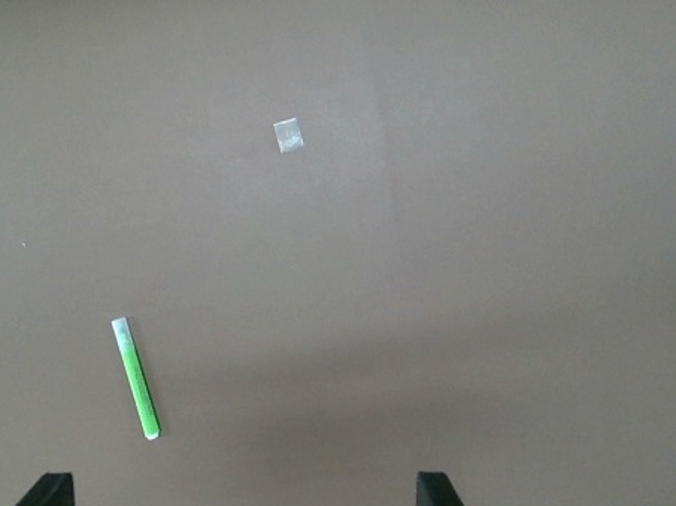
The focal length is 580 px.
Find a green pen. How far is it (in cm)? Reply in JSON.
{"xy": [138, 376], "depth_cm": 60.9}
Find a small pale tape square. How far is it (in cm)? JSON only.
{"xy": [290, 135], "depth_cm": 57.7}
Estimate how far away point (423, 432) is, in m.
0.585
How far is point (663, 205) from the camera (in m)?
0.545
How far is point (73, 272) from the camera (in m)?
0.611
